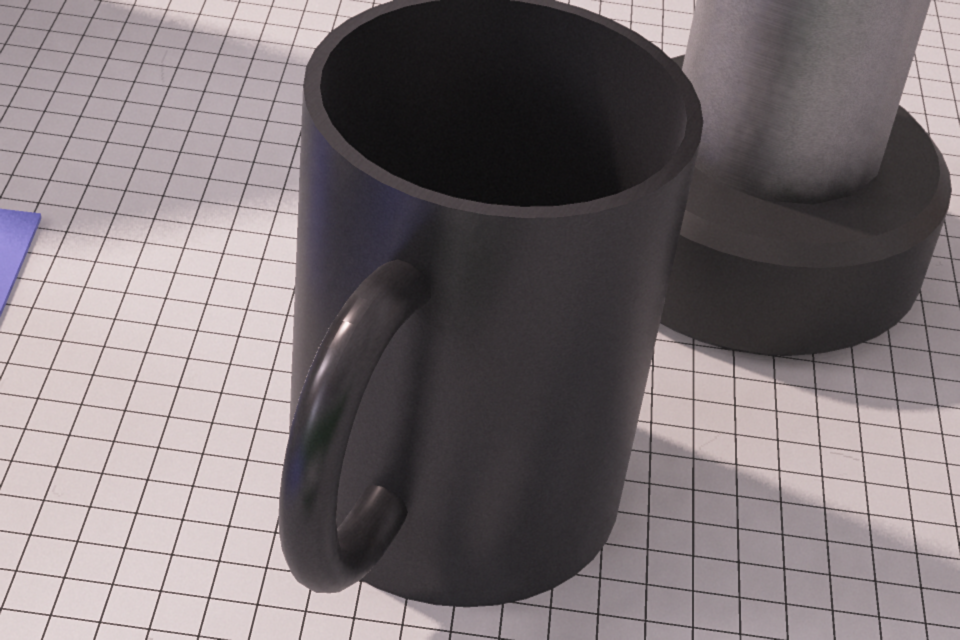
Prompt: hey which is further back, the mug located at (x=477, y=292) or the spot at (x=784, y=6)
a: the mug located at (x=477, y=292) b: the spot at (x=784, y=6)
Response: b

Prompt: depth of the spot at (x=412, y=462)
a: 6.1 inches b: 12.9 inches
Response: b

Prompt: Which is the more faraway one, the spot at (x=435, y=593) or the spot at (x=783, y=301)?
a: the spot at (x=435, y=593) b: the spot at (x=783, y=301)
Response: b

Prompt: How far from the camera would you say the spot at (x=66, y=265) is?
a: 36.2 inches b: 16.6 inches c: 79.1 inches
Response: b

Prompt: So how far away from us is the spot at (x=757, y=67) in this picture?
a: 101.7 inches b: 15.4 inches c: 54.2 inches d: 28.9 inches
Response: b

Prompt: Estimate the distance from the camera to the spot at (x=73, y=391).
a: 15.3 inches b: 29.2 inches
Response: a

